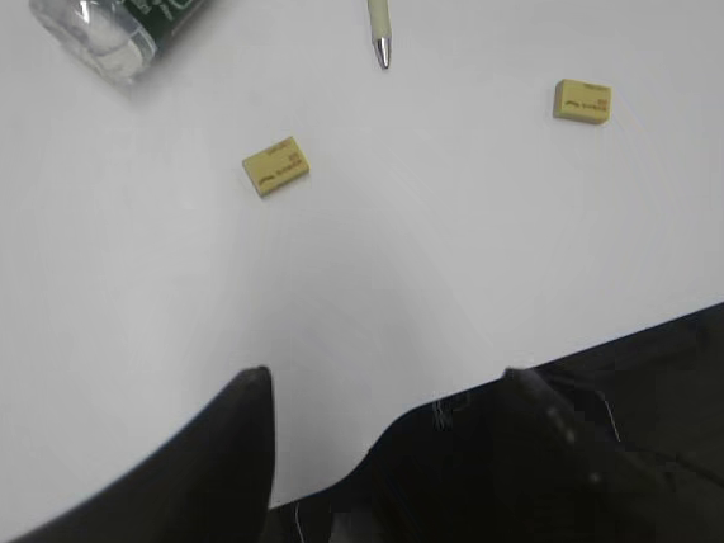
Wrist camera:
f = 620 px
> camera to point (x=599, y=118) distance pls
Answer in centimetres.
~37.9 centimetres
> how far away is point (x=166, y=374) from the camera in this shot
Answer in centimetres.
~33.5 centimetres
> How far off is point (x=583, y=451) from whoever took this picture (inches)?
~3.5 inches
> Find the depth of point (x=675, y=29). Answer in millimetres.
~404 millimetres
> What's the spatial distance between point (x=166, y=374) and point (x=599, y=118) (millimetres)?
~292 millimetres
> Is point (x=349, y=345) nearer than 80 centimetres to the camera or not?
yes
